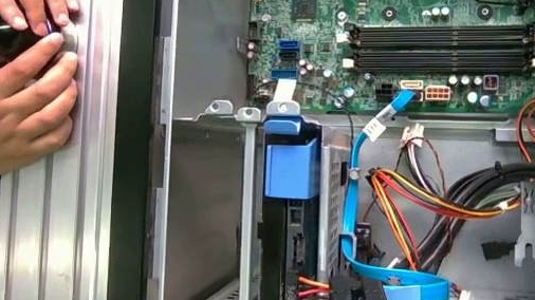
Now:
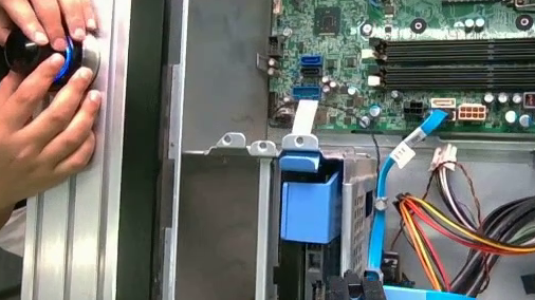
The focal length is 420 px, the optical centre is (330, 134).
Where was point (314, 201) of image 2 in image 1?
[295, 160]
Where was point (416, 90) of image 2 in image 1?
[386, 73]
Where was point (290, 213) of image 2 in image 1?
[273, 173]
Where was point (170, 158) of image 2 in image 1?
[162, 124]
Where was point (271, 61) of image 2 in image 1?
[250, 45]
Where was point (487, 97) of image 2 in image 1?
[452, 79]
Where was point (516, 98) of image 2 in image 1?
[477, 81]
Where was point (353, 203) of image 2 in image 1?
[330, 167]
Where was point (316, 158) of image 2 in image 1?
[298, 123]
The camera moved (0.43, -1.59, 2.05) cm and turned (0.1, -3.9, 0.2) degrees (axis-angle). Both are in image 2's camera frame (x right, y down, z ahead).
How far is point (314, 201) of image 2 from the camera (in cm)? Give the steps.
In image 1: (295, 160)
Lens distortion: small
Without the rotation = (295, 160) rotated by (-0.1, 3.9, -0.2) degrees = (324, 161)
Shift in y = 161 - 201 = -40 px
Pixels from centre = 161 - 134 = 27 px
Depth = (focal length * move down - pixels from centre * move ahead) / shift = (420 * (-1.59) - 27 * 2.05) / (-40) = (-667.8 - 55.35) / (-40) = -723.15 / (-40) = 18.1 cm
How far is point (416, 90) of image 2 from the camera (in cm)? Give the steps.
In image 1: (386, 73)
Lens distortion: small
Without the rotation = (386, 73) rotated by (-0.1, 3.9, -0.2) degrees = (415, 73)
Shift in y = 73 - 90 = -17 px
Pixels from centre = 73 - 134 = -61 px
Depth = (focal length * move down - pixels from centre * move ahead) / shift = (420 * (-1.59) - (-61) * 2.05) / (-17) = (-667.8 - (-125.05)) / (-17) = -542.75 / (-17) = 31.9 cm
